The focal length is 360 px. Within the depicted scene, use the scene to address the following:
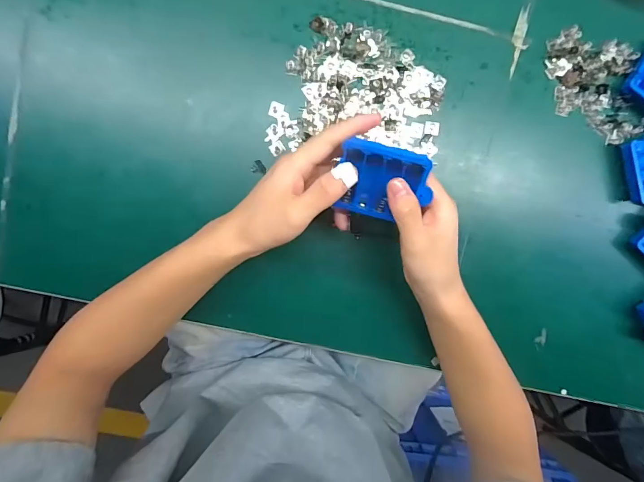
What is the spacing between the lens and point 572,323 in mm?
418

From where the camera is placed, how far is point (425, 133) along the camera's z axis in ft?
1.255

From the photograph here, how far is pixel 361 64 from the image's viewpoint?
369 mm

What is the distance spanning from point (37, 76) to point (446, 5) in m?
0.424

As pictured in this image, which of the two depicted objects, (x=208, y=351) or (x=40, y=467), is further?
(x=208, y=351)

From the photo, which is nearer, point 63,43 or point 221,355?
point 63,43

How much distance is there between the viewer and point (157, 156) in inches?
14.56

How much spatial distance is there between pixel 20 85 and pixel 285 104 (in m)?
0.262

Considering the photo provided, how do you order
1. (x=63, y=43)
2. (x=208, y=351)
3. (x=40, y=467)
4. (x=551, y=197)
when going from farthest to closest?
(x=208, y=351), (x=551, y=197), (x=63, y=43), (x=40, y=467)

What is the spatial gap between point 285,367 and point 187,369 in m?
0.135

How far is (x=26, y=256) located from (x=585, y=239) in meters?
0.613

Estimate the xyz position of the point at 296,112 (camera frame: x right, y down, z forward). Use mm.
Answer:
(-26, -134, 372)

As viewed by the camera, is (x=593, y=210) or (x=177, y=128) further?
(x=593, y=210)

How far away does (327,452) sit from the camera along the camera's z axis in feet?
1.175

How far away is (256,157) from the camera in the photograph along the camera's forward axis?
0.372m

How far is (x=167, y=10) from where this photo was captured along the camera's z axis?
1.159ft

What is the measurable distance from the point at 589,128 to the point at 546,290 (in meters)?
0.185

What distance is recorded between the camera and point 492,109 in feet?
1.262

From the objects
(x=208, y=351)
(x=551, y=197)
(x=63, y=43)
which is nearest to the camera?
(x=63, y=43)

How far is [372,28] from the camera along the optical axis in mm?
365

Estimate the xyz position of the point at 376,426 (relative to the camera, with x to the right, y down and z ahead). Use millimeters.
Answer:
(78, 266, 511)

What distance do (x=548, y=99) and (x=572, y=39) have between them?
62mm

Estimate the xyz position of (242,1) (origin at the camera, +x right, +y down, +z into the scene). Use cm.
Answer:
(-7.8, -23.5, 35.1)
